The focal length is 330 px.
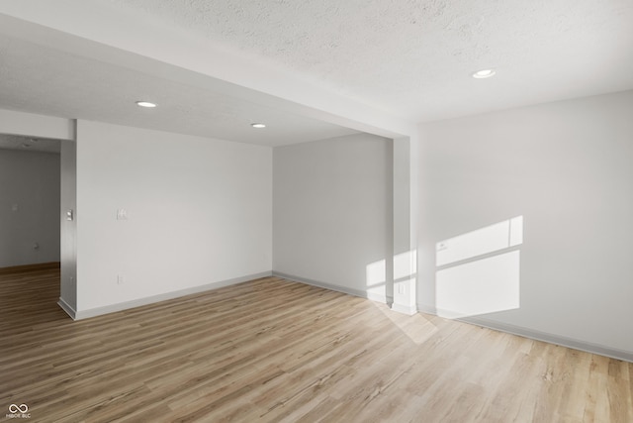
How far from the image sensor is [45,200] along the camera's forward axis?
705cm

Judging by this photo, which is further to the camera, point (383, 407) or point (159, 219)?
point (159, 219)

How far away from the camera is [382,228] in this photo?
473cm

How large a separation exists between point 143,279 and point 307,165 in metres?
2.98

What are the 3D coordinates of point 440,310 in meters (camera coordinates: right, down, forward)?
(1.55, 1.23, 4.17)

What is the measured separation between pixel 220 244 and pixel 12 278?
4.09m

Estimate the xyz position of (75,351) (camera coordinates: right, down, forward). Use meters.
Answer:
(-2.30, 1.33, 3.20)

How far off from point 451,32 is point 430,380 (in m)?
2.53

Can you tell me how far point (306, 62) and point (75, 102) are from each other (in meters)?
2.50

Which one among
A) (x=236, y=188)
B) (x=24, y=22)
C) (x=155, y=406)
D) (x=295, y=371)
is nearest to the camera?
(x=24, y=22)

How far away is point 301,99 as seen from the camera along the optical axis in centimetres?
271

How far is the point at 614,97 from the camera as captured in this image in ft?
9.97

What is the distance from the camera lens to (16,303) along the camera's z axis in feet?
15.3

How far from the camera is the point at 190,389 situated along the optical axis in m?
2.57

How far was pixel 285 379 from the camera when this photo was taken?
8.90 ft

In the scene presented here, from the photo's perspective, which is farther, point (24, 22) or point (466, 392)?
point (466, 392)

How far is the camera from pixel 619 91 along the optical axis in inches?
118

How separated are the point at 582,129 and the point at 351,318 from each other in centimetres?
311

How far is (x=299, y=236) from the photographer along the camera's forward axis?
582 centimetres

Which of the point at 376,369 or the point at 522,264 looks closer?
the point at 376,369

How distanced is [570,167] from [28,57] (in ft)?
15.0

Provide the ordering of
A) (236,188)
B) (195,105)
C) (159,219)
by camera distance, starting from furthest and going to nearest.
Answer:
(236,188)
(159,219)
(195,105)

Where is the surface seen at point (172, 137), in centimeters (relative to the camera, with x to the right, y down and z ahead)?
(-210, -108, 489)
